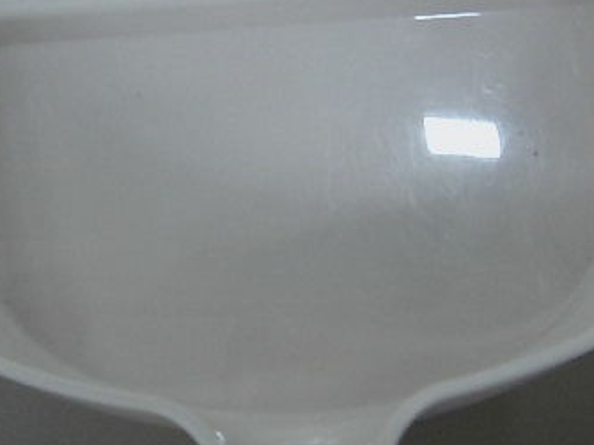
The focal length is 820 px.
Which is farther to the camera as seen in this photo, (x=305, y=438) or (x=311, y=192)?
(x=311, y=192)

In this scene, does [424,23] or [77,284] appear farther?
[424,23]

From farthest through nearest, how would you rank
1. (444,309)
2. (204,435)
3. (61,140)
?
(61,140)
(444,309)
(204,435)

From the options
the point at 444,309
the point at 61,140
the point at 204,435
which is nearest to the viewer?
the point at 204,435

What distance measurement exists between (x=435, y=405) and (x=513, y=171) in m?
0.106

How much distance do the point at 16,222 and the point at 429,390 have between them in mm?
136

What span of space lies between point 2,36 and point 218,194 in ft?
0.292

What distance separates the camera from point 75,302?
0.223 meters

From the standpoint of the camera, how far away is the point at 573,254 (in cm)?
22.8

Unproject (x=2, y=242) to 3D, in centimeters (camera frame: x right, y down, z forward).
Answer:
(-8.3, 0.6, 22.9)

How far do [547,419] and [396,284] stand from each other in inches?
5.15

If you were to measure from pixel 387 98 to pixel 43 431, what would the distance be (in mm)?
212

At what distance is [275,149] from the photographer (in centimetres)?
24.3

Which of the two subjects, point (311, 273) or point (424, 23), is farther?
point (424, 23)

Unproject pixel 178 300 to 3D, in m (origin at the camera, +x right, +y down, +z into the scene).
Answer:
(-0.033, 0.022, 0.226)

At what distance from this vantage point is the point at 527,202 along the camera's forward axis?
9.33 inches

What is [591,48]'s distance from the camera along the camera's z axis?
24.9 cm

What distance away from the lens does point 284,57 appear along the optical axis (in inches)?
9.90

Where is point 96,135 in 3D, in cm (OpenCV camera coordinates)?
(-6.1, -2.6, 24.8)

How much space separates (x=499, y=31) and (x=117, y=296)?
0.455ft

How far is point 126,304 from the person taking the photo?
22.5 cm

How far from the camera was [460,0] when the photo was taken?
0.832 feet

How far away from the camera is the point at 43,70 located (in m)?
0.255
